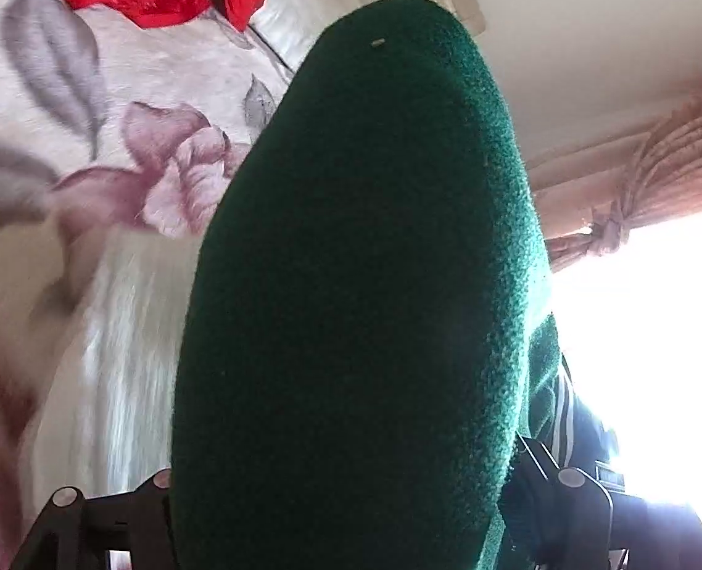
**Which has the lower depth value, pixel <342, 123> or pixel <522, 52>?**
Pixel <342, 123>.

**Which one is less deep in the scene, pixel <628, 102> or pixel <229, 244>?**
Pixel <229, 244>.

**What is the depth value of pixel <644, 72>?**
About 3.9 feet.

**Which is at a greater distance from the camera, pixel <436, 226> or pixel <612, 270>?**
Pixel <612, 270>.

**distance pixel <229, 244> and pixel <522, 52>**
About 5.8 feet.

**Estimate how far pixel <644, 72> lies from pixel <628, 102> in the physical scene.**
About 0.7 feet.

